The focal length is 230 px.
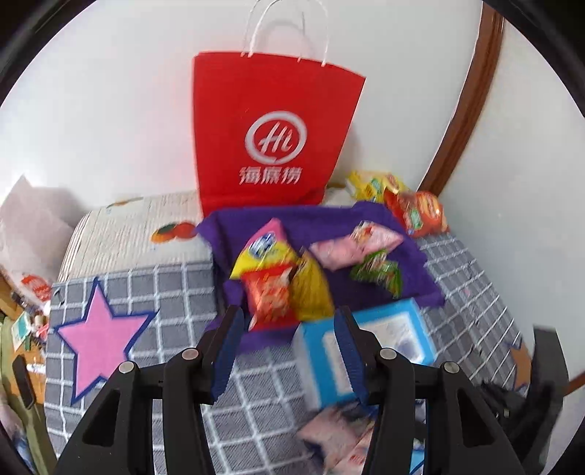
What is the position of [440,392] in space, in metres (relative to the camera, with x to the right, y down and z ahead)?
(0.051, 0.047, 0.051)

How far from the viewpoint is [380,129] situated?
44.8cm

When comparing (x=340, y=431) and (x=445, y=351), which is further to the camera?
(x=445, y=351)

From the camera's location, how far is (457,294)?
0.345 meters

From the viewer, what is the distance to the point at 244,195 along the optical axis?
0.353m

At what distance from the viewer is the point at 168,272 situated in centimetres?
28.4

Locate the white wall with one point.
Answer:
(109, 109)

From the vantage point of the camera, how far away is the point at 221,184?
1.066ft

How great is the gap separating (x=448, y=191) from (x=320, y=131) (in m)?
0.571

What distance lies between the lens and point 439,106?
0.417m

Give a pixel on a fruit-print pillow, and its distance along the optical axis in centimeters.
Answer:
[139, 234], 32.3 centimeters

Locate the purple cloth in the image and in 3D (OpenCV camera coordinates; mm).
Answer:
(322, 223), at (59, -52, 387)

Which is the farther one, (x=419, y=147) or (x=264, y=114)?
(x=419, y=147)

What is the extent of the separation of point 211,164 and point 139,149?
0.176m

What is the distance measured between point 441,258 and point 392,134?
12.78 inches

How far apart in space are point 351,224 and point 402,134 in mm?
324

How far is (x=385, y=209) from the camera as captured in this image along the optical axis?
0.410m

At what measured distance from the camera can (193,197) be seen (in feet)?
1.339

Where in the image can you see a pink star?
(98, 329)

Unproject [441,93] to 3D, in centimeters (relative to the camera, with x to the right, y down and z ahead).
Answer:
(41.4, -43.0, 38.2)

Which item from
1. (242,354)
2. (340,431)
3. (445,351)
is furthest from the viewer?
(445,351)
